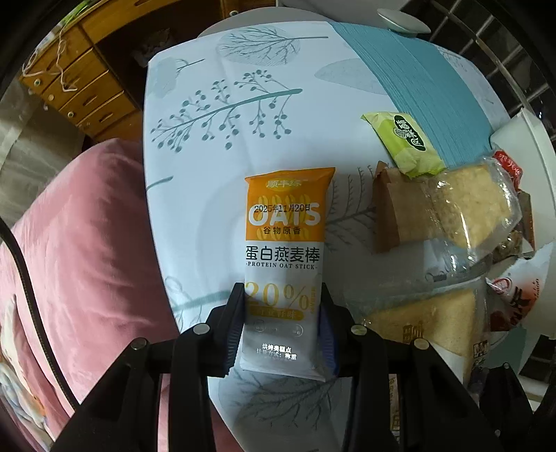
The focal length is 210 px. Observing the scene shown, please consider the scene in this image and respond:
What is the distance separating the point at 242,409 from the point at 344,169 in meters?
0.197

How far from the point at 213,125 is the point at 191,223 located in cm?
7.8

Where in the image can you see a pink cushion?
[87, 243]

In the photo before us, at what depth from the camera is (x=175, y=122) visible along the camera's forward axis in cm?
14.6

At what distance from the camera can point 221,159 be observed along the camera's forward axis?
143 mm

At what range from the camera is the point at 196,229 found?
0.137 metres

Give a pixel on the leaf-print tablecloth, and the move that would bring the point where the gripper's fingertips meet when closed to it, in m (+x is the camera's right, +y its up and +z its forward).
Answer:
(208, 104), offset (-0.058, 0.146, 0.018)

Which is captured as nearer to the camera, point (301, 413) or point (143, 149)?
point (301, 413)

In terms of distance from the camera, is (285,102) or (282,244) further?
(285,102)

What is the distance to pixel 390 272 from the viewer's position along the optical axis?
0.139 meters

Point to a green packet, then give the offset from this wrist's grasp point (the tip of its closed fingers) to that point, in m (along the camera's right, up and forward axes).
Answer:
(406, 142), offset (0.094, 0.102, -0.007)

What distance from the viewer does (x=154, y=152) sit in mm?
143

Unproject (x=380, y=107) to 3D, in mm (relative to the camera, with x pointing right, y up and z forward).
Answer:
(95, 118, 155)

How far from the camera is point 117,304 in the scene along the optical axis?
0.260m

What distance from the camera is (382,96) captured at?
0.516 ft

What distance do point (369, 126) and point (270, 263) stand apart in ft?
0.460

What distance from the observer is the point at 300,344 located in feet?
0.330

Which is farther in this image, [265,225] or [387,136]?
[387,136]

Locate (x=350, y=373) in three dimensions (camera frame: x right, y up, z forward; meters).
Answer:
(0.027, -0.050, 0.064)

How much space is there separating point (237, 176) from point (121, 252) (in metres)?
0.291
